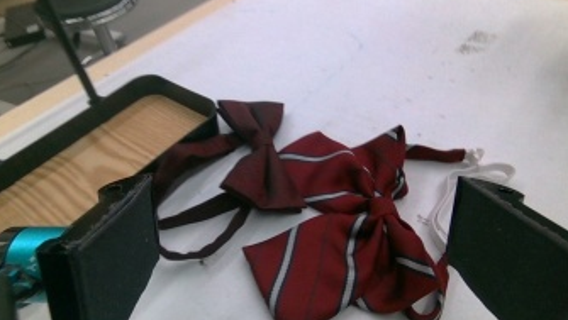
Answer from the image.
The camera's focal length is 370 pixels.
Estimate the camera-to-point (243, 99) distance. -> About 34.5 cm.
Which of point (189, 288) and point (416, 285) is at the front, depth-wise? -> Point (416, 285).
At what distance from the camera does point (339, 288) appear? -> About 20.4 cm.
